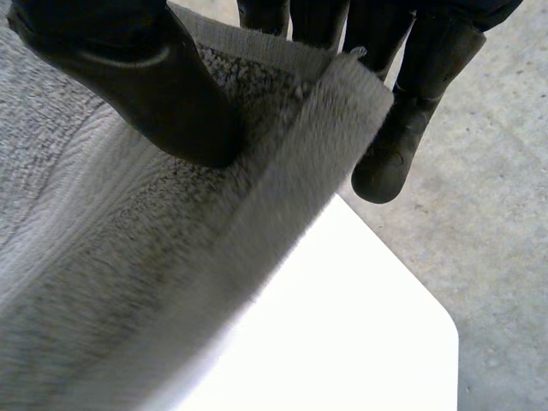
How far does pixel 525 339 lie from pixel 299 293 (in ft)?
1.682

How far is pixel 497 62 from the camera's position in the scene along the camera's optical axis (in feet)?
1.744

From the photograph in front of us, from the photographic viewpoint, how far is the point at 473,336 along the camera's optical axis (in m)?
0.689

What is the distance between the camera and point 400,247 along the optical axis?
2.307 ft

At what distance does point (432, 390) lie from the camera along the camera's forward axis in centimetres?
50.5

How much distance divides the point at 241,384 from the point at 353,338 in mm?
199

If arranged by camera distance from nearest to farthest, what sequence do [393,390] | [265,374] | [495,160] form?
[265,374] → [393,390] → [495,160]

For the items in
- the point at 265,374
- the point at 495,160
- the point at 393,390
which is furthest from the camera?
the point at 495,160

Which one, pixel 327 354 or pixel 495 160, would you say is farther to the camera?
pixel 495 160

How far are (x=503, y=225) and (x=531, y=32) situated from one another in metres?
0.315

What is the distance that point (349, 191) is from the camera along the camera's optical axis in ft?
2.350

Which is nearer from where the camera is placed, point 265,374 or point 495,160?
point 265,374

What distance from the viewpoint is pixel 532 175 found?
557 millimetres

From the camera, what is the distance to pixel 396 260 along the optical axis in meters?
0.683

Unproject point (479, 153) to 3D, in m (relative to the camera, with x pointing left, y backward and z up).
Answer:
(-0.363, -0.583, 0.085)

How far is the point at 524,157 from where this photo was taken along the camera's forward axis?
0.555 metres

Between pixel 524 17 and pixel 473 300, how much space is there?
499mm

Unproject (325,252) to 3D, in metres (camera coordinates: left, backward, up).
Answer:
(-0.089, -0.546, -0.080)

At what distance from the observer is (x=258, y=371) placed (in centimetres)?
33.9

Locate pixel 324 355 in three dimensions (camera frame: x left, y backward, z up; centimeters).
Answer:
(-6.4, -40.7, -18.5)

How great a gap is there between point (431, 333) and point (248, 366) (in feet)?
1.350

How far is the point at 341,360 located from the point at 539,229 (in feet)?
1.422

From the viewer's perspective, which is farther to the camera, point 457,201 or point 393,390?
point 457,201
